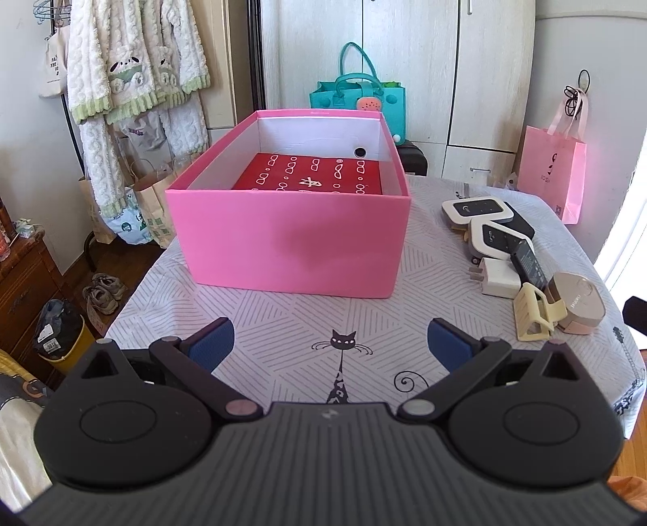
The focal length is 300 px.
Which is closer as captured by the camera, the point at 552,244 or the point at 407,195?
the point at 407,195

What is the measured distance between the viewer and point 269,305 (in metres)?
0.278

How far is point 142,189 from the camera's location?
1.038 metres

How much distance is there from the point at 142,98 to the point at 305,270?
884 mm

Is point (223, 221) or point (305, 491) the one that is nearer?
point (305, 491)

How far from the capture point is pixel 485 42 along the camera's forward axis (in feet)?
2.691

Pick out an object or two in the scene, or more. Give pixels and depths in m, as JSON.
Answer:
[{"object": "pink box", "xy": [289, 239], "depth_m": 0.247}, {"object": "red box", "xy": [309, 176], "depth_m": 0.433}, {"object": "desk", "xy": [283, 312], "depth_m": 0.272}]

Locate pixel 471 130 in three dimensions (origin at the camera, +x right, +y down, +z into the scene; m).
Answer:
(0.582, -0.481, 1.057)

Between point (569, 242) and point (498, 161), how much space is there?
3.049ft

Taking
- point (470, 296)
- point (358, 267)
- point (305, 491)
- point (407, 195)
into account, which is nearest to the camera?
point (305, 491)

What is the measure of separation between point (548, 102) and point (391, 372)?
1.203 metres

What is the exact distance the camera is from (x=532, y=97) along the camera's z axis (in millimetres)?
927

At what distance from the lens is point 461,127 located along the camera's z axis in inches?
41.54

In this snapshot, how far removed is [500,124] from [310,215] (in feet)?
3.879

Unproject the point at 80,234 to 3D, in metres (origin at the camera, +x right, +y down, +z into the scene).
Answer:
(-1.280, -0.073, 1.179)

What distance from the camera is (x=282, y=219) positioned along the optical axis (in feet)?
0.769

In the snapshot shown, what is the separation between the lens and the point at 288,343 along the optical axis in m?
0.244

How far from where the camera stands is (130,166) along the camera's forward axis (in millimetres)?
1303
